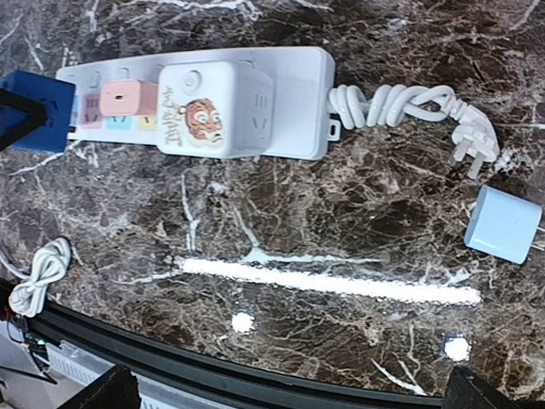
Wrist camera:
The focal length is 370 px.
To be centred horizontally in the shot, must the small pale blue cube-shaped plug @ column 504, row 223 move to the right or to the left?
Answer:
Left.
Keeping the pink plug @ column 129, row 97 where it is, which way must the small pale blue cube-shaped plug @ column 504, row 223 be moved to reach it, right or left?
Answer:
Left.
Against the pink plug @ column 129, row 97, is the small pale blue cube-shaped plug @ column 504, row 223 down or up in the picture?
Answer:
Down.
To end up at the dark blue cube adapter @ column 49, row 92, should the small pale blue cube-shaped plug @ column 504, row 223 be nudged left or right?
Answer:
Left.
which way does the small pale blue cube-shaped plug @ column 504, row 223 move in the image to get to the dark blue cube adapter, up or down?
Answer:
Up.
